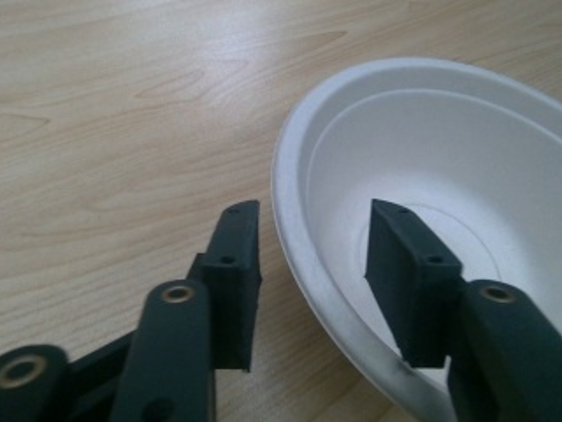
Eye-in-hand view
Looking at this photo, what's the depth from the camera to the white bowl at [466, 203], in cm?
15.8 centimeters
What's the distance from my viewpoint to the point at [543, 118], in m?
0.141 meters
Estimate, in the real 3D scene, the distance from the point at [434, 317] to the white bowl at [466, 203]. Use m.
0.098 meters
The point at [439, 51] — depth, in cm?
23.8 centimeters
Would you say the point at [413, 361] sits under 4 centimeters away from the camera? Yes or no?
no
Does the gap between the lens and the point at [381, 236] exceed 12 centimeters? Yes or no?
no
